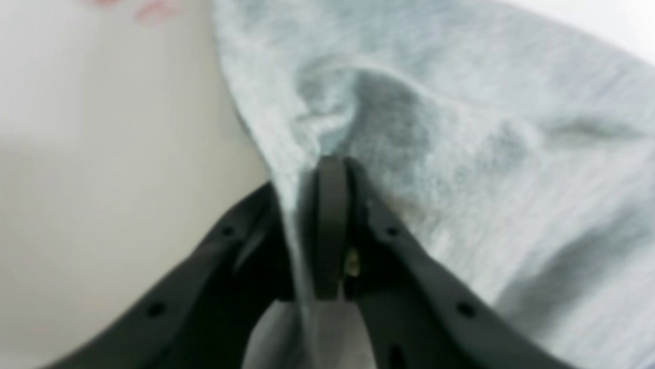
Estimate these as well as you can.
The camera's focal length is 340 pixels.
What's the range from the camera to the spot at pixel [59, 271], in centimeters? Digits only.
10.9

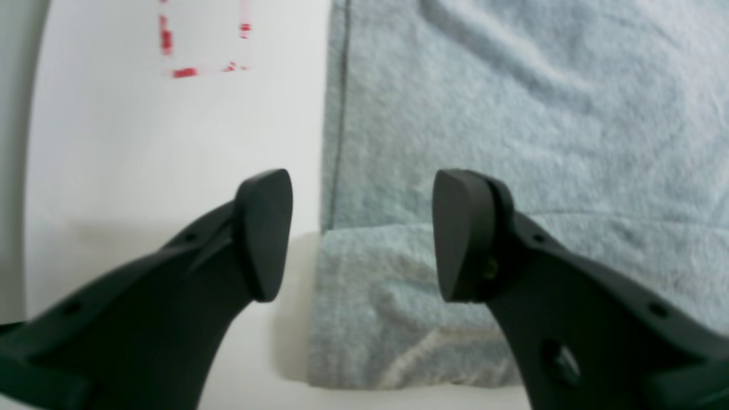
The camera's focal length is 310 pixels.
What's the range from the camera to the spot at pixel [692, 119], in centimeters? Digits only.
22.7

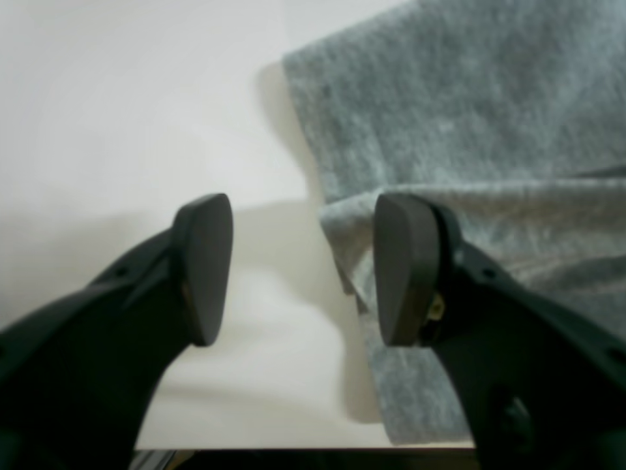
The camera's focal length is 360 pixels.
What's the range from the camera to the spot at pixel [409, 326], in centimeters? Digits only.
8.6

